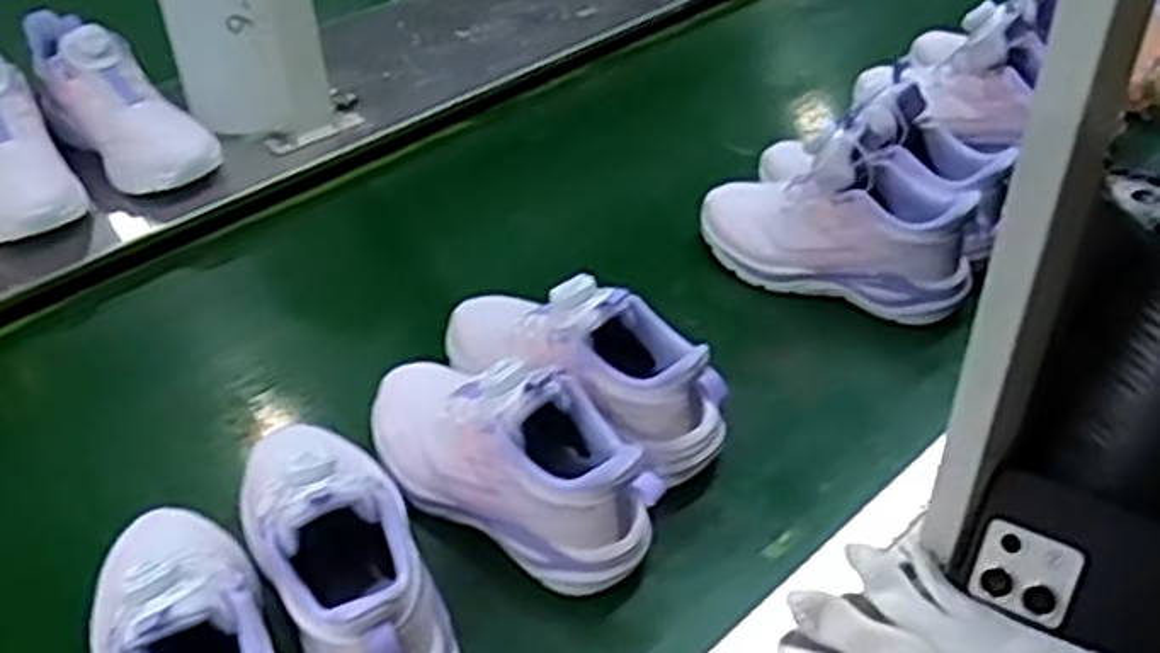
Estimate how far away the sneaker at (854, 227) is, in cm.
77.8
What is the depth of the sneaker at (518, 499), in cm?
60.3
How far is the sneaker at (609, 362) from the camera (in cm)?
64.5
